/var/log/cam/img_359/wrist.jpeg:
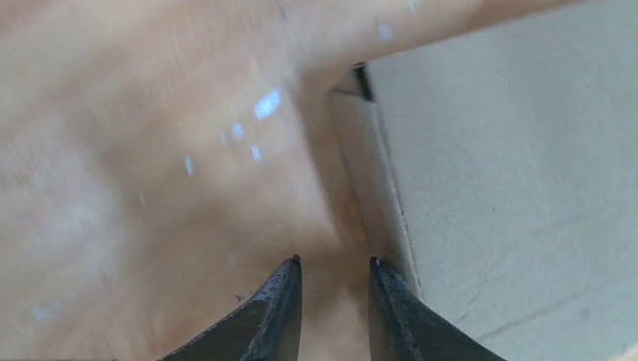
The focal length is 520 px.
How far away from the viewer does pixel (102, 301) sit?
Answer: From where the picture was taken, pixel (102, 301) is about 139 mm away.
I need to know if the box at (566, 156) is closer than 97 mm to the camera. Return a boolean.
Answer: False
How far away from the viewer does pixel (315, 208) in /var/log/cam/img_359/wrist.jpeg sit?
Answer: The camera's distance to pixel (315, 208) in /var/log/cam/img_359/wrist.jpeg comes out to 150 mm.
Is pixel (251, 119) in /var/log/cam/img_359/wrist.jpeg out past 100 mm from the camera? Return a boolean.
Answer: True
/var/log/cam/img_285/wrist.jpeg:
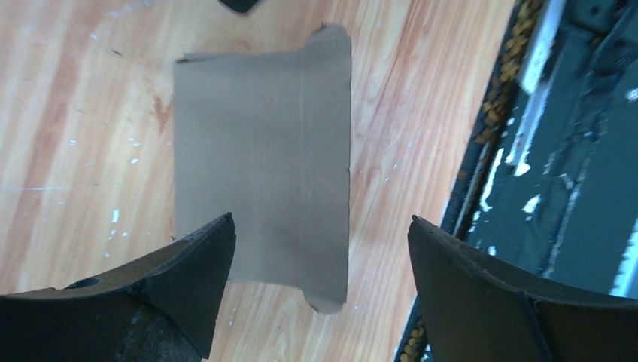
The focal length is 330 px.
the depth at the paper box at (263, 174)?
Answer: The photo places the paper box at (263, 174) at a depth of 209 mm.
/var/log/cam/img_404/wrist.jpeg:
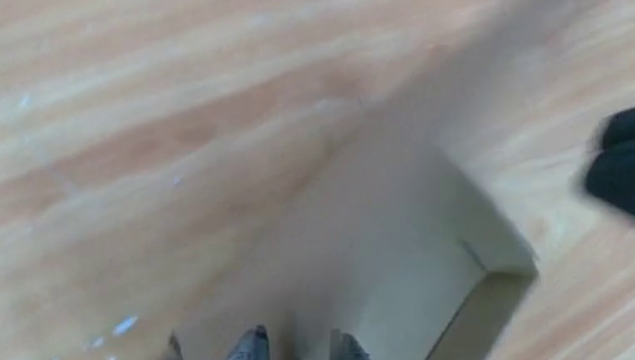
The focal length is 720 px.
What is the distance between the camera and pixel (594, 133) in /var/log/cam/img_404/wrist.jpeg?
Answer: Pixel (594, 133) in /var/log/cam/img_404/wrist.jpeg has a depth from the camera of 345 mm.
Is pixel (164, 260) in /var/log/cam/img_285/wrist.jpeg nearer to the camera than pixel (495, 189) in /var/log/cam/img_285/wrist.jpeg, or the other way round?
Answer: Of pixel (495, 189) in /var/log/cam/img_285/wrist.jpeg and pixel (164, 260) in /var/log/cam/img_285/wrist.jpeg, the shallower in depth is pixel (164, 260) in /var/log/cam/img_285/wrist.jpeg.
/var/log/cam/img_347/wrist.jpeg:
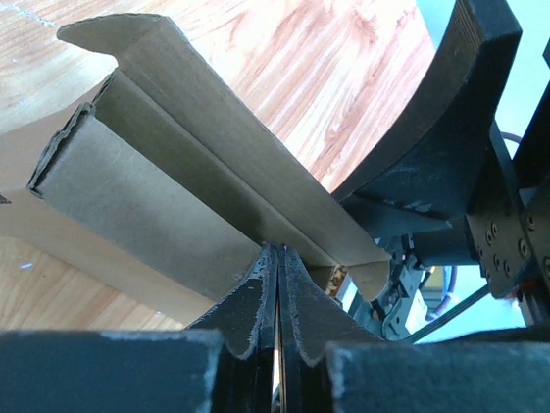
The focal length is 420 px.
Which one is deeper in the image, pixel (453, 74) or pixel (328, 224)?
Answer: Seen from the camera, of pixel (328, 224) and pixel (453, 74) the further one is pixel (328, 224).
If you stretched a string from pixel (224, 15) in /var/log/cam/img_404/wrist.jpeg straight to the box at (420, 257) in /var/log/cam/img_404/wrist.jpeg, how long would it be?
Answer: The straight-line distance between pixel (224, 15) in /var/log/cam/img_404/wrist.jpeg and the box at (420, 257) in /var/log/cam/img_404/wrist.jpeg is 122 mm.
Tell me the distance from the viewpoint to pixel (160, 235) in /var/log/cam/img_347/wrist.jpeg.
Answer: Relative to the camera, pixel (160, 235) in /var/log/cam/img_347/wrist.jpeg sits at a depth of 121 mm.
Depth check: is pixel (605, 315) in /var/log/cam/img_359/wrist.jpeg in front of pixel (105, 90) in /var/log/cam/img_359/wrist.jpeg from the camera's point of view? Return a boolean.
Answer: False
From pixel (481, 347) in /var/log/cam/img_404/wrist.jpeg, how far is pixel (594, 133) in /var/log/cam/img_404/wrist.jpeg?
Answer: As the crow flies, pixel (481, 347) in /var/log/cam/img_404/wrist.jpeg to pixel (594, 133) in /var/log/cam/img_404/wrist.jpeg is 130 mm.
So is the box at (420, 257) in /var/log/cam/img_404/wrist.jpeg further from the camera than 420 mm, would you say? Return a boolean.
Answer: False
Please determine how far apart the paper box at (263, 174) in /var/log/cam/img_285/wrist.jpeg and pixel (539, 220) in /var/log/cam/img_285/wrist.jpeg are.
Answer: A string stretched from the paper box at (263, 174) in /var/log/cam/img_285/wrist.jpeg to pixel (539, 220) in /var/log/cam/img_285/wrist.jpeg would measure 199 mm.
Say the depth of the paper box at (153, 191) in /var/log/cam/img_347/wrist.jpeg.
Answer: The paper box at (153, 191) in /var/log/cam/img_347/wrist.jpeg appears at a camera distance of 118 mm.
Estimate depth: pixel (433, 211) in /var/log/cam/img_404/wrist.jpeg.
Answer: From the lens, pixel (433, 211) in /var/log/cam/img_404/wrist.jpeg is about 298 mm away.
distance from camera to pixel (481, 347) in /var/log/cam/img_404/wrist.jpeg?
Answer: The camera is separated from pixel (481, 347) in /var/log/cam/img_404/wrist.jpeg by 276 mm.
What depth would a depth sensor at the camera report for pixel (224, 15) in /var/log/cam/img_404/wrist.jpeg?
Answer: The camera sees pixel (224, 15) in /var/log/cam/img_404/wrist.jpeg at a depth of 284 mm.
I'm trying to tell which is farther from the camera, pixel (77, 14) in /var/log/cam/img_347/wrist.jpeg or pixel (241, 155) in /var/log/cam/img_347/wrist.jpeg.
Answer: Out of pixel (77, 14) in /var/log/cam/img_347/wrist.jpeg and pixel (241, 155) in /var/log/cam/img_347/wrist.jpeg, the one further from the camera is pixel (77, 14) in /var/log/cam/img_347/wrist.jpeg.
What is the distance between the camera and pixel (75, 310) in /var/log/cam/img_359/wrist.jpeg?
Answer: From where the picture was taken, pixel (75, 310) in /var/log/cam/img_359/wrist.jpeg is about 138 mm away.
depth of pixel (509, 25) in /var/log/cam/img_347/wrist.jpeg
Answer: Seen from the camera, pixel (509, 25) in /var/log/cam/img_347/wrist.jpeg lies at a depth of 101 mm.
